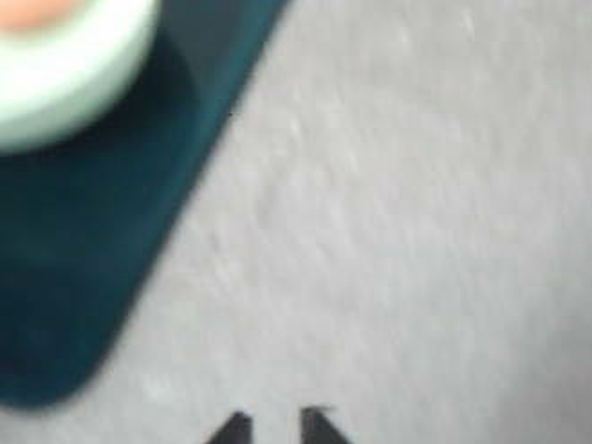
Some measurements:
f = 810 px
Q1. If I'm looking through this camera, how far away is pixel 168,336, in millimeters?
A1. The camera is 298 mm from pixel 168,336.

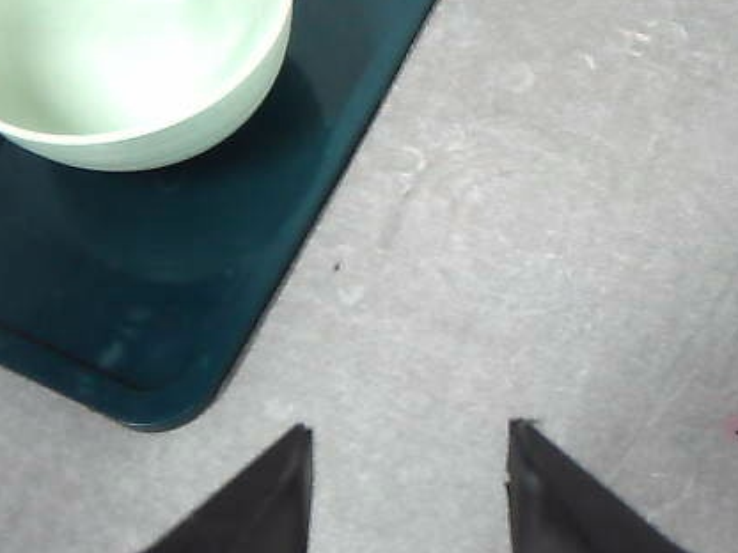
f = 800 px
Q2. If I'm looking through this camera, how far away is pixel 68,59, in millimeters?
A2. The camera is 339 mm from pixel 68,59.

